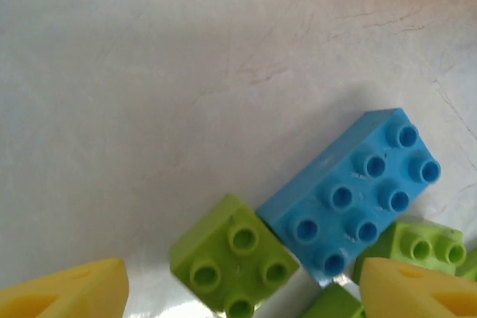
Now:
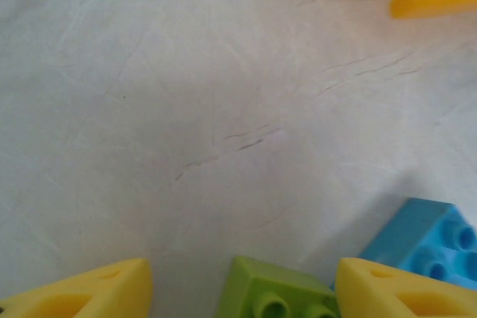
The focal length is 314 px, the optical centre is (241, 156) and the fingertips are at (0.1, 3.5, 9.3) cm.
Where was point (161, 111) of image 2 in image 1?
[182, 42]
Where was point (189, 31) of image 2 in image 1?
out of view
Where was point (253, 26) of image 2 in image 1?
out of view
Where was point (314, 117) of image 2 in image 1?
[320, 62]
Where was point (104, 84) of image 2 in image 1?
[134, 12]
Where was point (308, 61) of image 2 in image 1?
[318, 9]
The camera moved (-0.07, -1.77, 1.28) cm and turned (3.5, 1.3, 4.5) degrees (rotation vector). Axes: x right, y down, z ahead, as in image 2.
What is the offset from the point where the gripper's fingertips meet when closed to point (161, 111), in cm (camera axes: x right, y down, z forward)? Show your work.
Match in image 1: (182, 42)
Lens distortion: small
Corrected for the turn = (182, 42) rotated by (-3.5, -1.3, -4.5) degrees = (168, 68)
Shift in y = 68 − 111 = -43 px
Pixels from centre = 68 − 156 = -88 px
Depth = (focal length × move down − pixels from centre × move ahead) ÷ shift = (314 × (-1.77) − (-88) × 1.28) ÷ (-43) = (-555.78 − (-112.64)) ÷ (-43) = -443.14 ÷ (-43) = 10.3 cm
Right of the camera = (x − centre x) × depth ÷ focal length = (161 − 241) × 10.3 ÷ 314 = -2.6 cm
Down from the camera = (y − centre y) × depth ÷ focal length = (111 − 156) × 10.3 ÷ 314 = -1.5 cm
From the fingertips = (right, down, depth) − fingertips = (-2.6, -1.5, 10.3) − (0.1, 3.5, 9.3) = (-2.7, -5.0, 1.0) cm
Between the fingers? no
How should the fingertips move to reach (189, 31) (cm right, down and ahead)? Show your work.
Match in image 1: out of view, so can't triangulate
Estimated depth ≈ 10.2 cm
Right of the camera = (x − centre x) × depth ÷ focal length = (189 − 241) × 10.2 ÷ 314 = -1.7 cm
Down from the camera = (y − centre y) × depth ÷ focal length = (31 − 156) × 10.2 ÷ 314 = -4.1 cm
From the fingertips = (right, down, depth) − fingertips = (-1.7, -4.1, 10.2) − (0.1, 3.5, 9.3) = (-1.8, -7.6, 0.9) cm
Between the fingers? no
